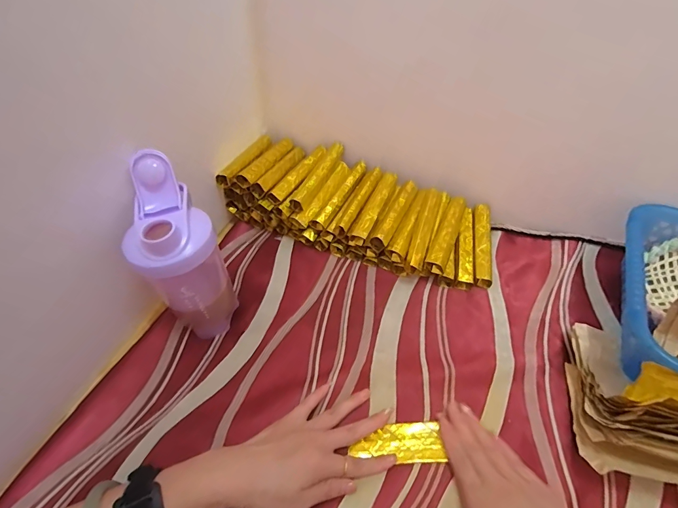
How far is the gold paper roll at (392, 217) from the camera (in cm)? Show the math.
Endpoints: (413, 183), (372, 250)
Real size ≈ 11.2 cm
Size in pixels = √((413 − 372)² + (250 − 183)²) = 79 px
Focal length ≈ 370 px
Distance = focal length × real size ÷ size in pixels = 370 × 11.2 ÷ 79 = 52.5 cm
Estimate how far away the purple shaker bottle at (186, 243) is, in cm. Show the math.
Endpoints: (129, 163), (234, 311)
Real size ≈ 20.2 cm
Size in pixels = √((234 − 129)² + (311 − 163)²) = 181 px
Distance = focal length × real size ÷ size in pixels = 370 × 20.2 ÷ 181 = 41.3 cm
